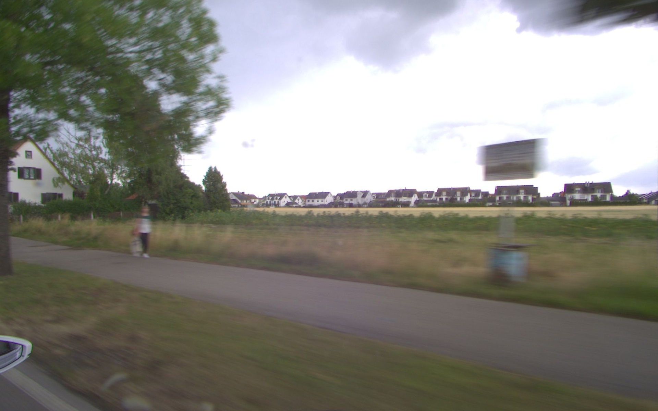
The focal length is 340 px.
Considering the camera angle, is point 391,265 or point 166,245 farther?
point 166,245

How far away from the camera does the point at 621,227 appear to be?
62.7 feet

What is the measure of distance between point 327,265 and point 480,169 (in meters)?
4.11

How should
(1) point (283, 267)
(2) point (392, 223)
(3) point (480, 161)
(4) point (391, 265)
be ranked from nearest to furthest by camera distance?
(3) point (480, 161) < (4) point (391, 265) < (1) point (283, 267) < (2) point (392, 223)

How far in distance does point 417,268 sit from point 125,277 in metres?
6.86

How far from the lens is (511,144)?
6513 mm

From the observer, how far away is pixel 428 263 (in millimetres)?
7391

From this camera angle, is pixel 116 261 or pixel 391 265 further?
pixel 116 261

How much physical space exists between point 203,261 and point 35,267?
4212mm

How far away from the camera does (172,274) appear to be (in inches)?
328

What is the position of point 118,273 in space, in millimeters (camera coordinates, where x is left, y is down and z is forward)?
(5340, 1498, 8495)

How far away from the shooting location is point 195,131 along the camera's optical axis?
914 cm

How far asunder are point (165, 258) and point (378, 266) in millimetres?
7292

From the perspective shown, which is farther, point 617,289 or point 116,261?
point 116,261

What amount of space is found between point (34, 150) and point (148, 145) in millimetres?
40329

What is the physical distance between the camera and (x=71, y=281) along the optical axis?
7195 millimetres

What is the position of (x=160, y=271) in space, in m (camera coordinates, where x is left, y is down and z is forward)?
(4.42, 1.50, 8.82)

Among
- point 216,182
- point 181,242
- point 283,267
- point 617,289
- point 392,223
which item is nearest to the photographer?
point 617,289

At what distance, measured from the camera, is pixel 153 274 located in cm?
832

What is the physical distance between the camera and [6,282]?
6904mm

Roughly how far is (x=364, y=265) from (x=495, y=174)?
347 centimetres

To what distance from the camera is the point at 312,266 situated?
867 cm

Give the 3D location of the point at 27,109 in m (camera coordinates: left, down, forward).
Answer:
(5.58, -1.82, 6.23)
